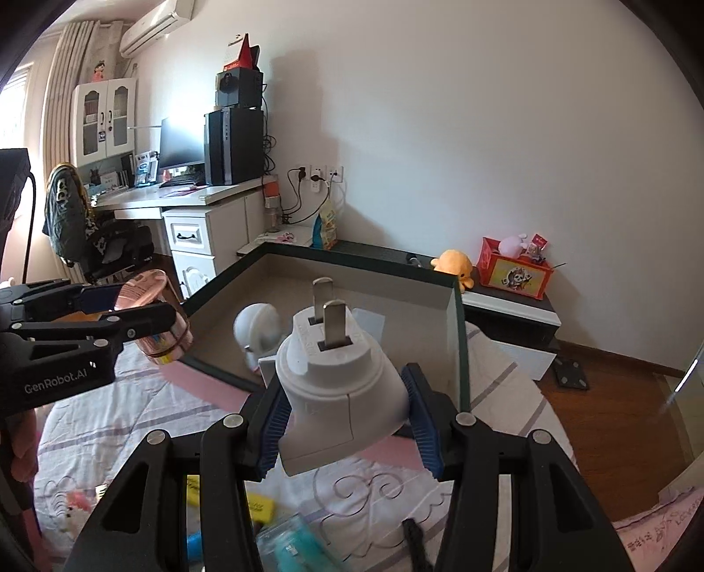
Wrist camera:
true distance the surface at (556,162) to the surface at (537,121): 21.5 centimetres.
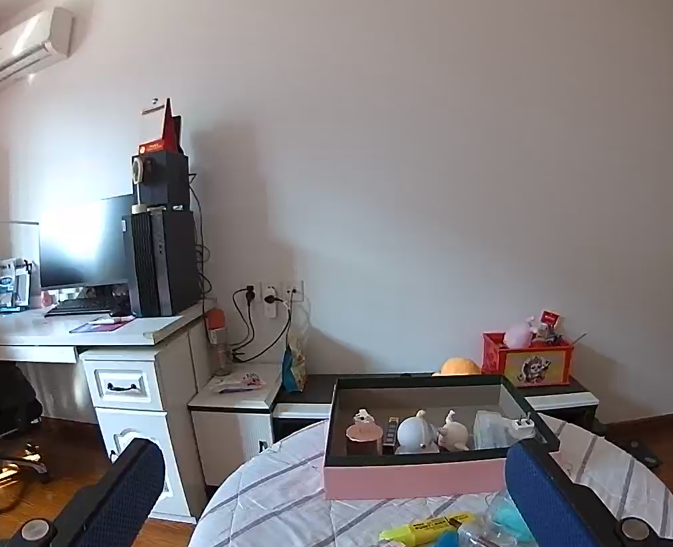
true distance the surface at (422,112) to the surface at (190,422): 146.0 centimetres.
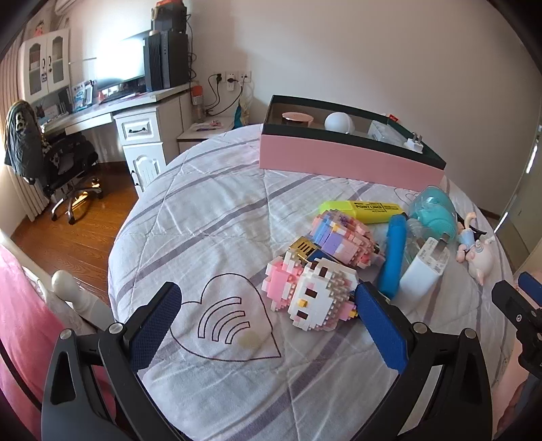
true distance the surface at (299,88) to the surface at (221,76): 51.9 centimetres.
